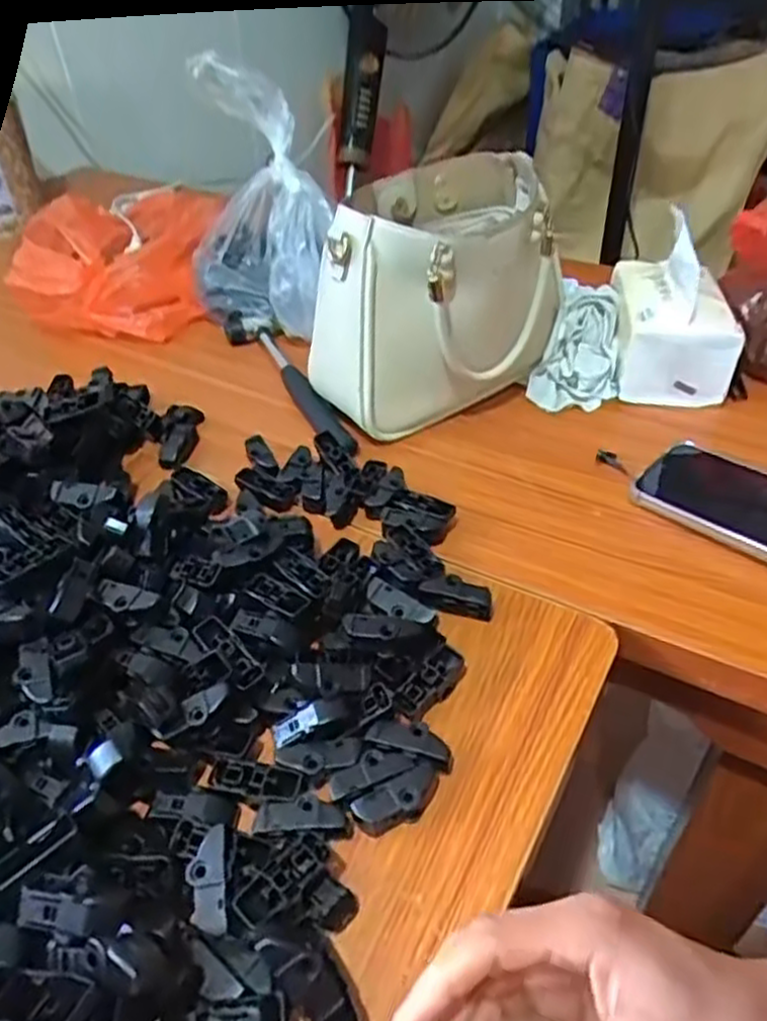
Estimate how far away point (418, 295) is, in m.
0.560
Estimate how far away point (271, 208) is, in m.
0.655
